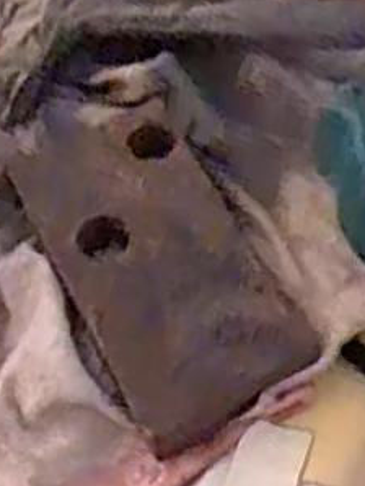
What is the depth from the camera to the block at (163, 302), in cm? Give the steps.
Opposite edges: (42, 113), (247, 407)
Actual span parallel to the image plane ~ 12.1 cm
Span in the image = sqrt((247 - 42)**2 + (407 - 113)**2) = 358 px
Focal length ~ 990 px
Distance = focal length * actual span / span in the image = 990 * 12.1 / 358 = 33.5 cm
